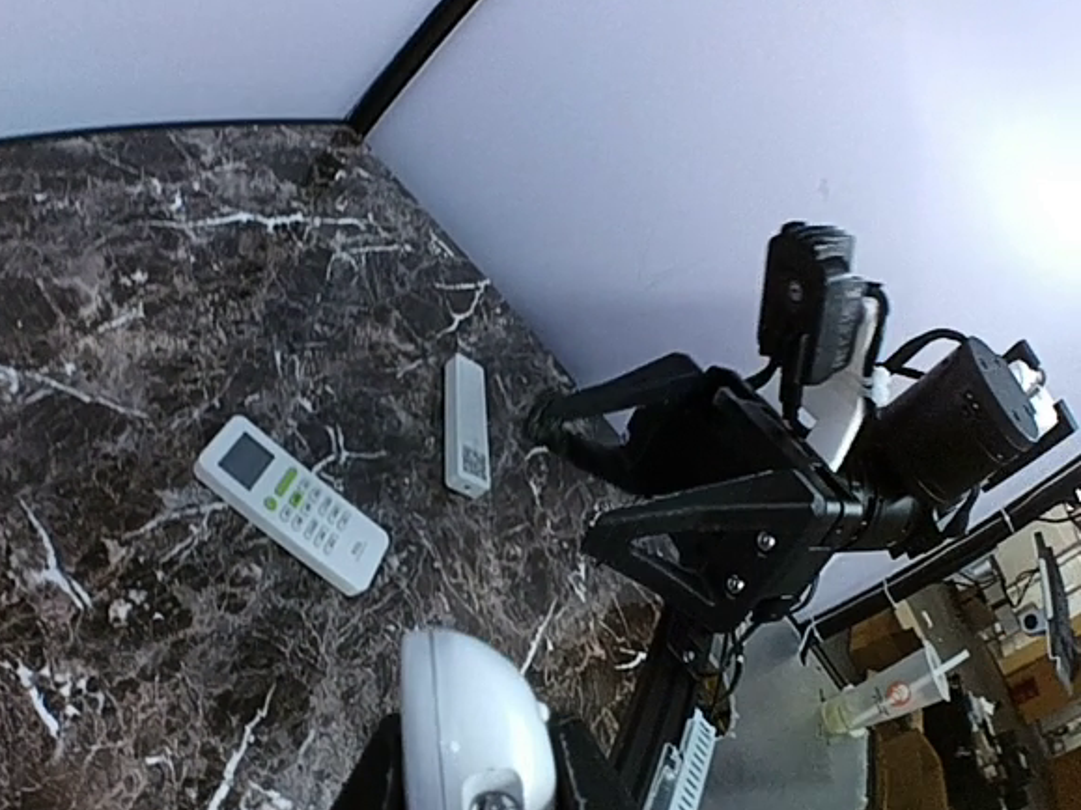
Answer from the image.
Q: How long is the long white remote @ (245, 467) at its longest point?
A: 13.6 cm.
